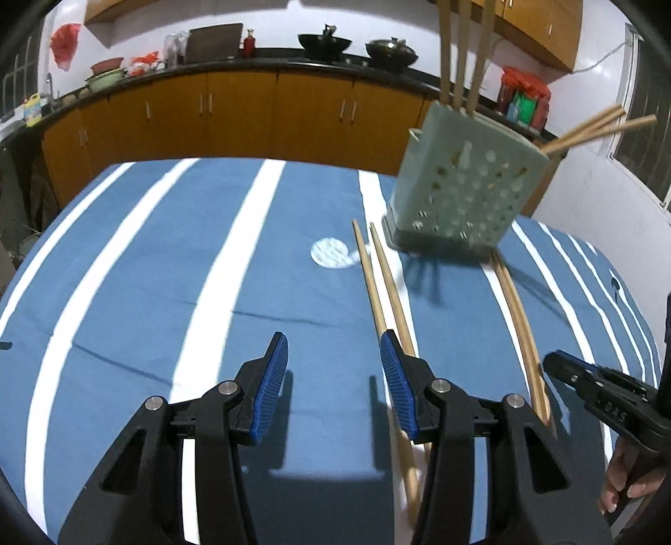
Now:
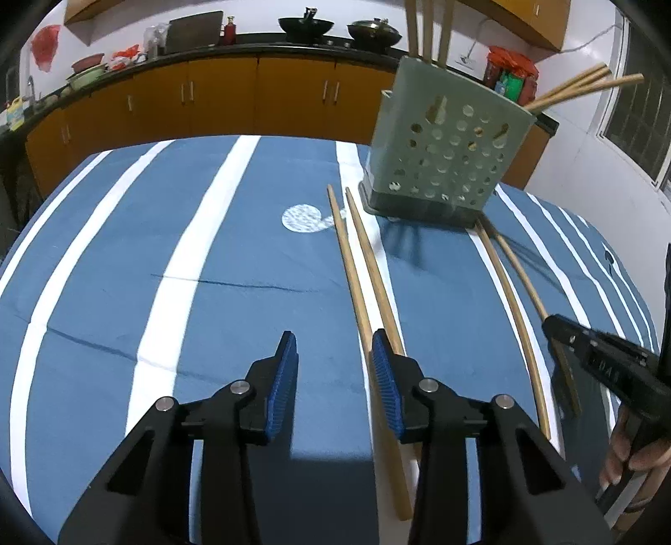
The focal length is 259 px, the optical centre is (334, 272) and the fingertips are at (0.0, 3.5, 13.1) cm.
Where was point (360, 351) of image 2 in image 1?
[383, 383]
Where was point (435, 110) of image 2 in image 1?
[459, 154]
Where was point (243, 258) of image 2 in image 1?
[275, 291]
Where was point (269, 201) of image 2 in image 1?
[297, 233]
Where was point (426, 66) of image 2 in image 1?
[455, 114]
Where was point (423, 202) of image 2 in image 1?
[443, 239]
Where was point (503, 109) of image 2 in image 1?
[522, 153]
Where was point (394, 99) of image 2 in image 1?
[423, 144]
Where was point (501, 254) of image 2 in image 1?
[512, 288]
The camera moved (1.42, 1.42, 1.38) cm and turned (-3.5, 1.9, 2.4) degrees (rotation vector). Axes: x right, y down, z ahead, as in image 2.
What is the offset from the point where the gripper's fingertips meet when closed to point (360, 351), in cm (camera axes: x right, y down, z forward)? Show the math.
Match in image 1: (383, 383)
Lens distortion: too large to triangulate
Estimated depth: about 14.3 cm
Right of the camera: about 1.5 cm
Down from the camera: about 4.6 cm
Offset = (right, down, depth) - fingertips = (1.5, 4.6, 14.3) - (0.0, 3.5, 13.1) = (1.5, 1.1, 1.2) cm
Between the fingers? maybe
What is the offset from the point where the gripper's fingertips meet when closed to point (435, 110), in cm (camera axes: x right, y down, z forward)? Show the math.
Match in image 1: (459, 154)
Lens distortion: too large to triangulate
Estimated depth: about 15.5 cm
Right of the camera: about 7.5 cm
Down from the camera: about -12.0 cm
Offset = (right, down, depth) - fingertips = (7.5, -12.0, 15.5) - (0.0, 3.5, 13.1) = (7.5, -15.5, 2.4) cm
Between the fingers? no
